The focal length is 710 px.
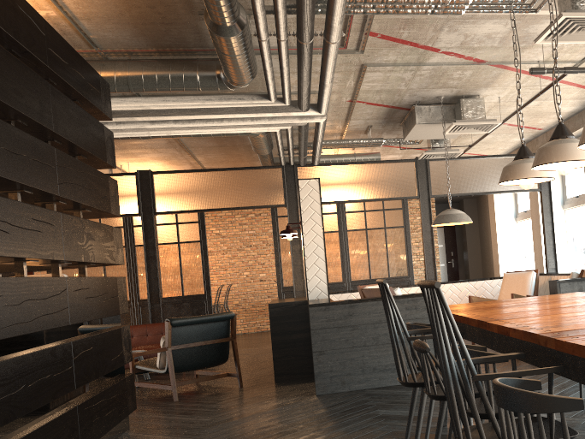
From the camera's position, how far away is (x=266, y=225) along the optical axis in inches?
614

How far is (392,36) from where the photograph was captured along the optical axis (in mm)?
6304

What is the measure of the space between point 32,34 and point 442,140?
6.70 meters

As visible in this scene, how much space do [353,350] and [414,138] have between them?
13.9 ft

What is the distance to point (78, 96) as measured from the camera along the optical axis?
18.1 ft

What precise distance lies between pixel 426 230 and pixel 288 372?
4006 mm

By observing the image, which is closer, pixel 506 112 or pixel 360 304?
pixel 360 304

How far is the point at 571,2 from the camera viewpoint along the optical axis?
4863mm

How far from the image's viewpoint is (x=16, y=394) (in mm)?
3797

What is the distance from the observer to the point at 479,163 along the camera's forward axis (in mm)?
10865

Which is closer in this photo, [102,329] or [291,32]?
[102,329]

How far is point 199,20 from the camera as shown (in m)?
5.93

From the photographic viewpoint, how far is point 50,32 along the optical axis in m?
4.94

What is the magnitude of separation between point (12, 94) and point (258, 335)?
1085 centimetres

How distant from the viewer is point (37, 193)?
4.61 meters

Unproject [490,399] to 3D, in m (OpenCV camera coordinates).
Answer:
(0.73, 0.67, 2.56)

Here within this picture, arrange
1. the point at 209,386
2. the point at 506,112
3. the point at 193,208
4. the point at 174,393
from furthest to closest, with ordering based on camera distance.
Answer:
the point at 193,208
the point at 506,112
the point at 209,386
the point at 174,393

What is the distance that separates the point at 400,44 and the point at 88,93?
2601 mm

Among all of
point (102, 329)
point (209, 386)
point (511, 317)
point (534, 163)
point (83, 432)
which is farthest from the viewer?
point (209, 386)

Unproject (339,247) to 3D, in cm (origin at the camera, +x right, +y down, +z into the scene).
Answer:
(78, 46, 1182)

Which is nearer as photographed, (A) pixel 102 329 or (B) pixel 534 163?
(B) pixel 534 163

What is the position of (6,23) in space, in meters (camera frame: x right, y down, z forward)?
(-1.40, -0.99, 4.22)

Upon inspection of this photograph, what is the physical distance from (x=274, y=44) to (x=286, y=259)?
574 centimetres
